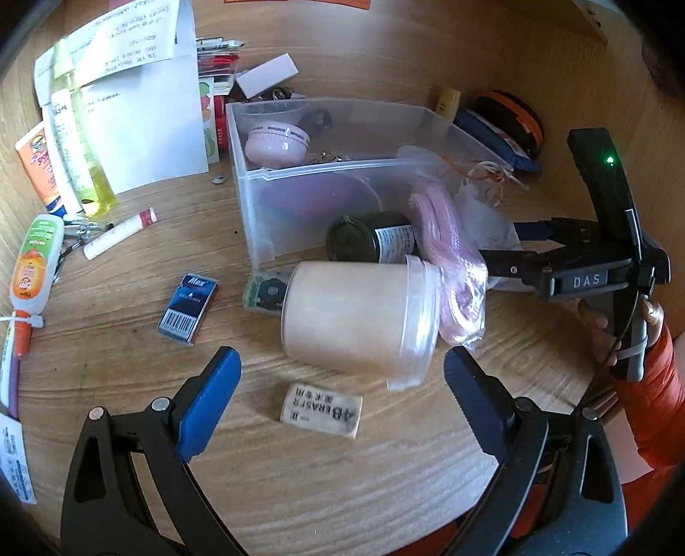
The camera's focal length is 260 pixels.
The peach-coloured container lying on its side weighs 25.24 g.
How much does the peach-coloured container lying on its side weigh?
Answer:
25.24 g
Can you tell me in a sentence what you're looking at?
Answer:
I see a wooden surface scattered with small household and stationery items, with gripper jaws reaching in from the bottom and another gripper device held by a person on the right.
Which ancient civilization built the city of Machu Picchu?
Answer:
Machu Picchu was built by the Inca.
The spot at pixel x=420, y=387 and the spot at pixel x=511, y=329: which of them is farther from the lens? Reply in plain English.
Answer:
Comparing the spot at pixel x=511, y=329 and the spot at pixel x=420, y=387, the more distant object is the spot at pixel x=511, y=329.
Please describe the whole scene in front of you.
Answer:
A wooden work surface holds a clutter of small items, including containers, tubes, papers and a bundle of pink cord. My gripper's two jaws reach in from the bottom of the view. On the right, a hand in a red-orange sleeve holds a black device with a green light.
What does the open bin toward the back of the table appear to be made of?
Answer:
It looks like it is made of clear plastic.
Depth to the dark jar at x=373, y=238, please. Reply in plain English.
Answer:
The dark jar at x=373, y=238 appears at a camera distance of 0.151 m.
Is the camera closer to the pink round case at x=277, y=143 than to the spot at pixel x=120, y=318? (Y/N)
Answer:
N
